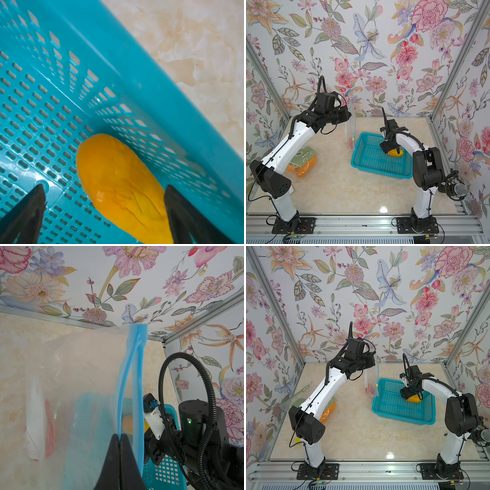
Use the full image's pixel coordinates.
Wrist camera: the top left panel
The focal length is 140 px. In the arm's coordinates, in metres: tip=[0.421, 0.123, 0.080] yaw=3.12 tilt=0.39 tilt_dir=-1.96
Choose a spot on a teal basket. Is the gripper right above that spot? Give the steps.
Teal basket: pixel (1, 95)
Going straight down, the gripper lands at: (106, 186)
Error right in the picture ≈ -0.098 m
Error up in the picture ≈ 0.065 m
Picture right, in the arm's axes = (cos(yaw), sin(yaw)) = (cos(3.12), sin(3.12)) = (-1.000, 0.022)
Picture up, in the arm's axes = (-sin(yaw), cos(yaw)) = (-0.022, -1.000)
Move = error right * picture right + error up * picture up = -0.098 * (-1.000, 0.022) + 0.065 * (-0.022, -1.000) = (0.097, -0.067) m
Goal = tip + move = (0.421, 0.123) + (0.097, -0.067) = (0.518, 0.056) m
Distance to move = sqrt(0.097^2 + (-0.067)^2) = 0.118 m
Lined up (within 0.02 m)? 0.118 >= 0.02, so no
